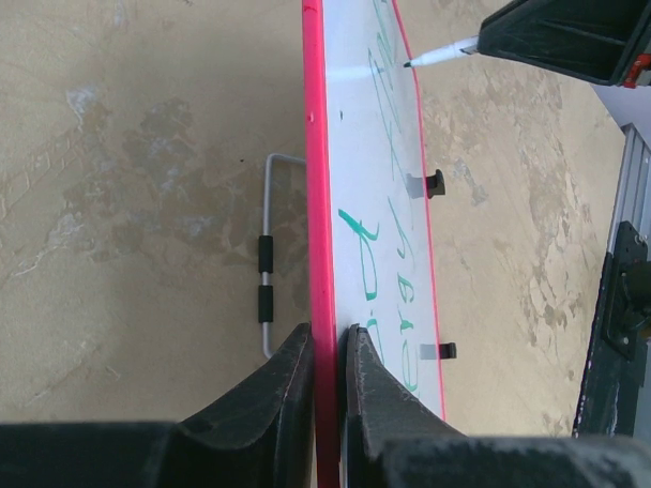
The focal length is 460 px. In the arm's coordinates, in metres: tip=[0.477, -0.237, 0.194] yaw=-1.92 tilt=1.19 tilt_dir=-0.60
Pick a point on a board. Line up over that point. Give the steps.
Board: at (371, 238)
Where the gripper would land: (192, 362)
Gap right in the image ≈ 0.031 m
Gap up in the image ≈ 0.046 m
Image right, in the arm's axes = (cos(yaw), sin(yaw)) = (cos(-1.92), sin(-1.92)) = (-0.342, -0.940)
Image up, in the arm's axes = (-sin(yaw), cos(yaw)) = (0.940, -0.342)
Move = gap right · image right + gap up · image up = 0.031 · (-0.342, -0.940) + 0.046 · (0.940, -0.342) = (0.033, -0.045) m
New position = tip + move = (0.477, -0.237) + (0.033, -0.045) = (0.510, -0.282) m
Length of the move = √(0.033² + (-0.045)²) = 0.056 m
Already lined up (within 0.02 m)? 0.056 ≥ 0.02, so no
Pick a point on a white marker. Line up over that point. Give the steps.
White marker: at (462, 48)
Where the gripper would land: (192, 362)
Gap right in the image ≈ 0.105 m
Gap up in the image ≈ 0.185 m
Image right, in the arm's axes = (cos(yaw), sin(yaw)) = (cos(-1.92), sin(-1.92)) = (-0.342, -0.940)
Image up, in the arm's axes = (-sin(yaw), cos(yaw)) = (0.940, -0.342)
Move = gap right · image right + gap up · image up = 0.105 · (-0.342, -0.940) + 0.185 · (0.940, -0.342) = (0.138, -0.162) m
New position = tip + move = (0.477, -0.237) + (0.138, -0.162) = (0.615, -0.399) m
Length of the move = √(0.138² + (-0.162)²) = 0.213 m
Already lined up (within 0.02 m)? 0.213 ≥ 0.02, so no
